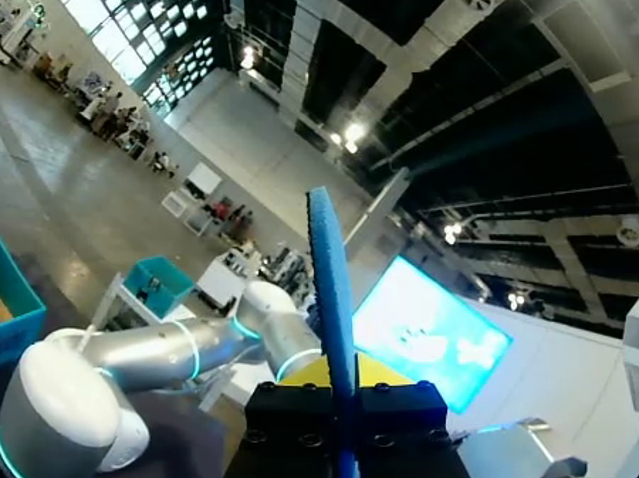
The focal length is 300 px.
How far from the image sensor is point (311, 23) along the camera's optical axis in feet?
16.91

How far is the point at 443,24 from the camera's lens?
3.37 m

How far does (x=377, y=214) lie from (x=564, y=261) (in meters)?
4.82

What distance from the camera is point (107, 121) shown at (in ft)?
21.32

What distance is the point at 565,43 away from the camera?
2.26 m

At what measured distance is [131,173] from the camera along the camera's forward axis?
632.7 centimetres

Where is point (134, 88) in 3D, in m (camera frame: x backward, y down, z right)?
(-6.950, -4.443, -5.701)

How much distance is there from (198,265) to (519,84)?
20.714 ft

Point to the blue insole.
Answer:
(327, 302)

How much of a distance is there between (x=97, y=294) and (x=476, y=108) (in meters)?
6.01

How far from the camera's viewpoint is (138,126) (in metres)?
7.33

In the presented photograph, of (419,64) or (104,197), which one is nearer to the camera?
(104,197)

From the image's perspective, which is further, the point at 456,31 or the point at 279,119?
the point at 279,119

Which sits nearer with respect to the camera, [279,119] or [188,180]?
[188,180]

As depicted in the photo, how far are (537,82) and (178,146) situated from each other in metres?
8.82

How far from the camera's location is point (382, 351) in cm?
179.6

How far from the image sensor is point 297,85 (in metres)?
7.42

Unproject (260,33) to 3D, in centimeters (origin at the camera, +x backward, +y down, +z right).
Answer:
(-659.3, -548.5, -172.6)
